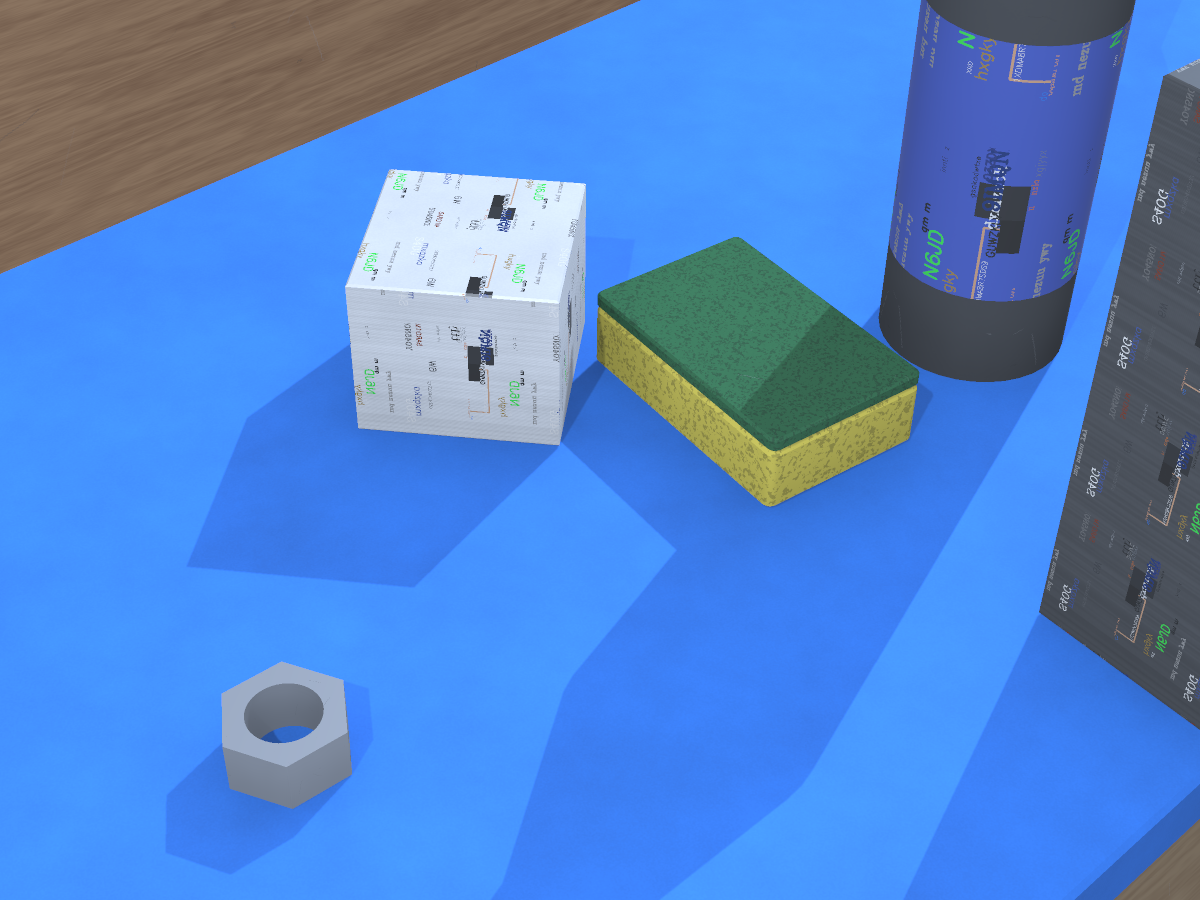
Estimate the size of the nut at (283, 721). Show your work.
True size ≈ 4.7 cm
Opposite edges: (279, 663), (291, 808)
Apparent size = √((291 - 279)² + (808 - 663)²) = 145 px
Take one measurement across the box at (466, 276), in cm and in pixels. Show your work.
True size ≈ 10.4 cm
Opposite edges: (455, 436), (474, 175)
Apparent size = √((474 - 455)² + (436 - 175)²) = 262 px
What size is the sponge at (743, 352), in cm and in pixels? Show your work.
True size ≈ 11.7 cm
Opposite edges: (650, 271), (866, 459)
Apparent size = √((866 - 650)² + (459 - 271)²) = 286 px
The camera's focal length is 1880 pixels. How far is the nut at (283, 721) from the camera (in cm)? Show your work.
Depth = focal length · true size / apparent size = 1880 · 4.7 / 145 = 60.9 cm
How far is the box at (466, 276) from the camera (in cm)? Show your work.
Depth = focal length · true size / apparent size = 1880 · 10.4 / 262 = 74.6 cm
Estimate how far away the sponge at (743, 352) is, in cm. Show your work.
Depth = focal length · true size / apparent size = 1880 · 11.7 / 286 = 76.9 cm
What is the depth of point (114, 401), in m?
0.741
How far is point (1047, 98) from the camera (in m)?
0.673
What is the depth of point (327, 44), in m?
1.098
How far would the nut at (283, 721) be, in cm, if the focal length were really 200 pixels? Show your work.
Depth = focal length · true size / apparent size = 200 · 4.7 / 145 = 6.5 cm
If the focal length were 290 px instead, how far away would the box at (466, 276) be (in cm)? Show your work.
Depth = focal length · true size / apparent size = 290 · 10.4 / 262 = 11.5 cm
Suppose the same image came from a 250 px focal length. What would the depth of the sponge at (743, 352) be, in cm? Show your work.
Depth = focal length · true size / apparent size = 250 · 11.7 / 286 = 10.2 cm
